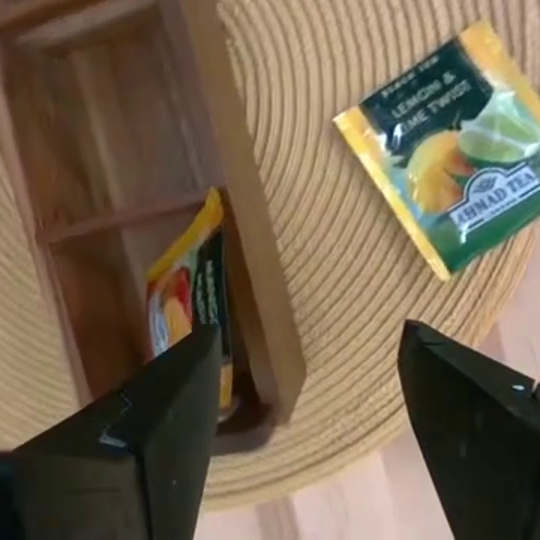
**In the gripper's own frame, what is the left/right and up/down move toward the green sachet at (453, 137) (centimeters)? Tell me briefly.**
Correction is 5.7 cm to the right and 3.7 cm up.

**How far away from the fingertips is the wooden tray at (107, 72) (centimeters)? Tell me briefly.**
About 15.9 cm.

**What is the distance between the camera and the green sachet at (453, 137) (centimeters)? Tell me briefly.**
I'd estimate 18.2 cm.

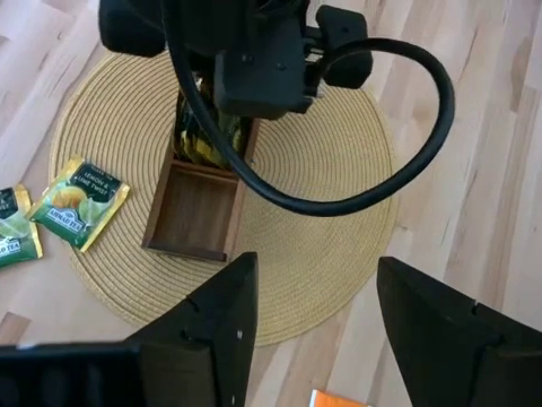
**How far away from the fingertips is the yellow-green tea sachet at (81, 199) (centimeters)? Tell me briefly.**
About 32.7 cm.

